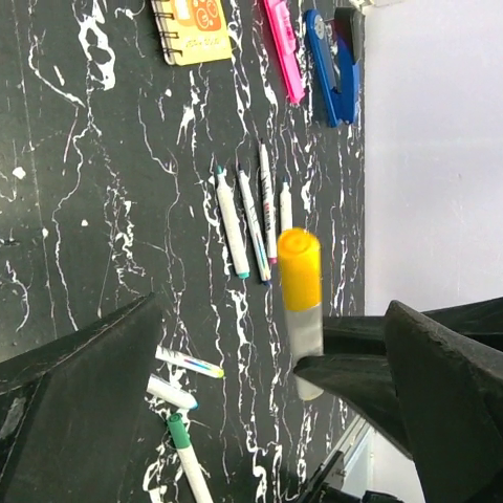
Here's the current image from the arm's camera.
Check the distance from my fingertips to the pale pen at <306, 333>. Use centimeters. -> about 1.7 cm
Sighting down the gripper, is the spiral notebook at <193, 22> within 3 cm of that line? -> nope
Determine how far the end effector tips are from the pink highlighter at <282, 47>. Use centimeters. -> about 38.6 cm
